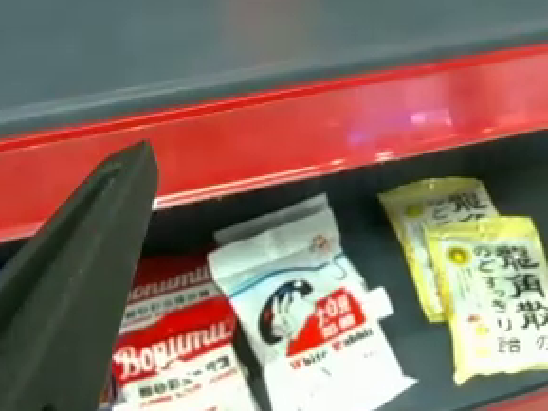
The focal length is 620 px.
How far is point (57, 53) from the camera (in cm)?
28.1
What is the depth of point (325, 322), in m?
0.618
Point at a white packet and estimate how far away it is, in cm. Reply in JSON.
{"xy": [285, 275], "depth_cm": 64.3}
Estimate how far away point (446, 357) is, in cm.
63.6
